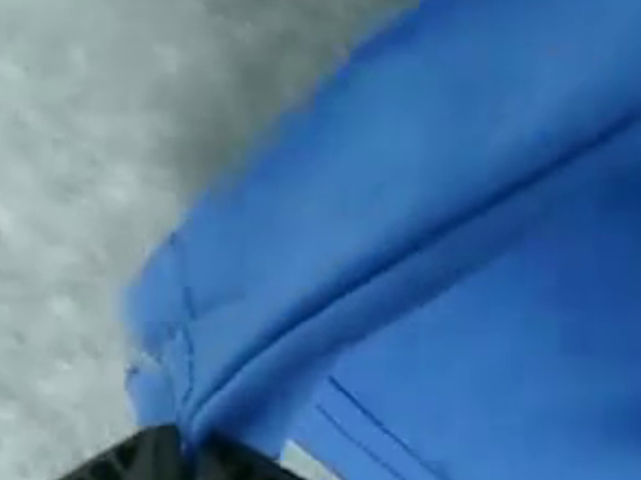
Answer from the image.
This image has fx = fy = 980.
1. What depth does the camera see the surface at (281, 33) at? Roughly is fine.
0.21 m.
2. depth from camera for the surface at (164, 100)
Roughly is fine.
0.22 m.
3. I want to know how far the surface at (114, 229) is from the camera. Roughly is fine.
0.23 m.
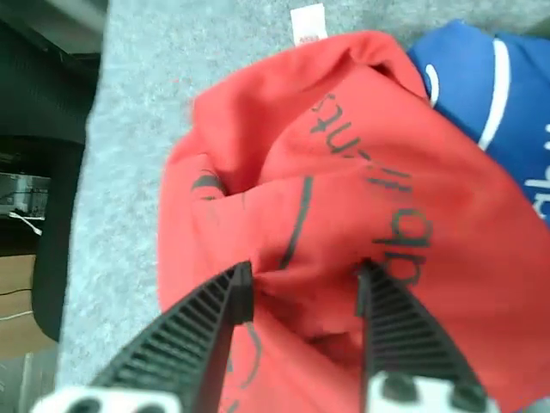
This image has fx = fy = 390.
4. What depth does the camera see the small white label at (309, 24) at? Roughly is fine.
0.23 m.
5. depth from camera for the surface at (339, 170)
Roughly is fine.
0.15 m.
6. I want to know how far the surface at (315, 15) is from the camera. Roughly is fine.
0.23 m.
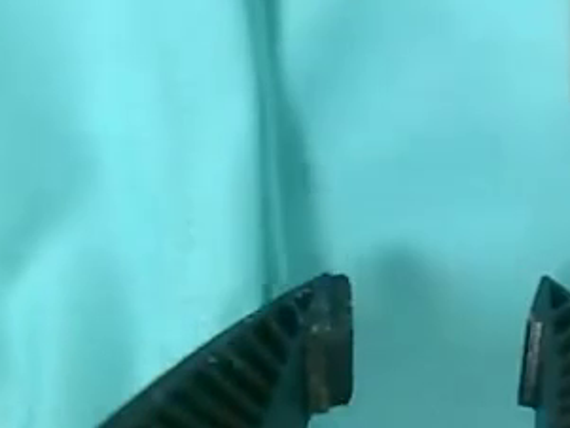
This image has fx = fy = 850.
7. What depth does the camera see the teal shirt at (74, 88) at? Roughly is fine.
0.13 m.
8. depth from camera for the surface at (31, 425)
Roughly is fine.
0.15 m.
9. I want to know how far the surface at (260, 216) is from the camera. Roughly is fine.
0.14 m.
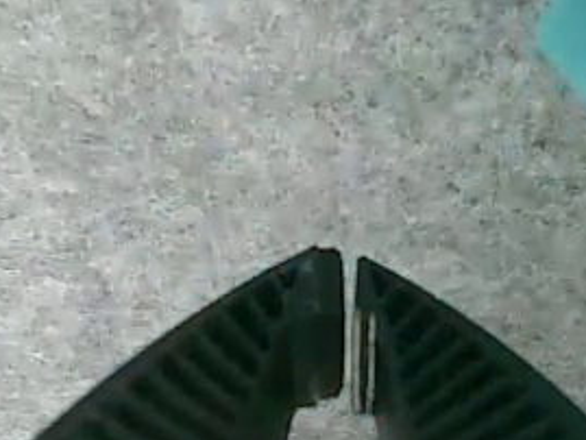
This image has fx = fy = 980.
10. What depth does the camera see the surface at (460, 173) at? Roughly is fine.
0.19 m.
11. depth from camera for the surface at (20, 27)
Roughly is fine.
0.18 m.
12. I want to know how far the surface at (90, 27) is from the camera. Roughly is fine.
0.18 m.
